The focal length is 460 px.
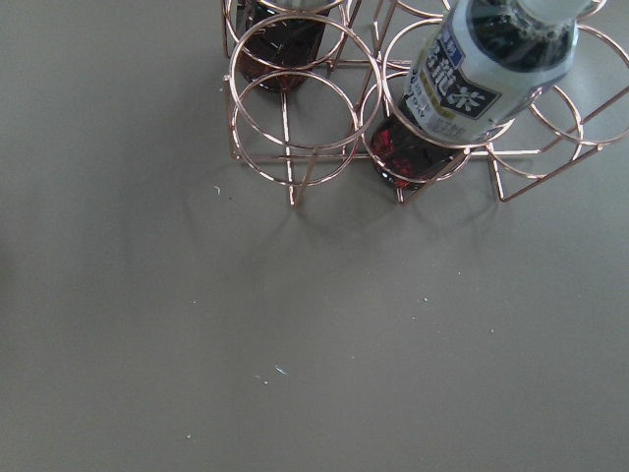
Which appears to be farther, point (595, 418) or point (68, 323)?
point (595, 418)

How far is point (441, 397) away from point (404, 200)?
0.157 meters

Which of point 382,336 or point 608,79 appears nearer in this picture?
point 382,336

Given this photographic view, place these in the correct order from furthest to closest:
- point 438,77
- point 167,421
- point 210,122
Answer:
1. point 210,122
2. point 167,421
3. point 438,77

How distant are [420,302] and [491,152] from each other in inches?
5.79

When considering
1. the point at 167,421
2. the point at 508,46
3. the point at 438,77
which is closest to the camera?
the point at 508,46

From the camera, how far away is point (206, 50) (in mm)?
382

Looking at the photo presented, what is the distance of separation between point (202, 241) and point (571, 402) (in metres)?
0.315

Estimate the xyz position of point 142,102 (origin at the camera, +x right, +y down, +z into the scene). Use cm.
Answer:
(-13.6, -10.8, 36.3)

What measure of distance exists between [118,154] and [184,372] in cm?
17.1

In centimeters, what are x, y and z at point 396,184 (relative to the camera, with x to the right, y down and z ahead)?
(6.6, -4.4, 36.8)

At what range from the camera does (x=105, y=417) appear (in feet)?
1.013

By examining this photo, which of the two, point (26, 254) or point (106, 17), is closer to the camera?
point (26, 254)

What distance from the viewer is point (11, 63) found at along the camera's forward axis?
1.160 ft

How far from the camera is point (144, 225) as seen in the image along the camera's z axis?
1.120ft

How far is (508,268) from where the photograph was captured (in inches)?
14.90

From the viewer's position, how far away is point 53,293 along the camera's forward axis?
32.1cm

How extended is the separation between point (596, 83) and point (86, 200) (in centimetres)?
46.5

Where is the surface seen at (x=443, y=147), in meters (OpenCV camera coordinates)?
(0.082, -0.058, 0.292)

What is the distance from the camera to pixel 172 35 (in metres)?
0.380

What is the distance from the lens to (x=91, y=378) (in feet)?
1.026

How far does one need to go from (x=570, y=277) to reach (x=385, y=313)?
16.5cm

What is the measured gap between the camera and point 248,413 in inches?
12.72
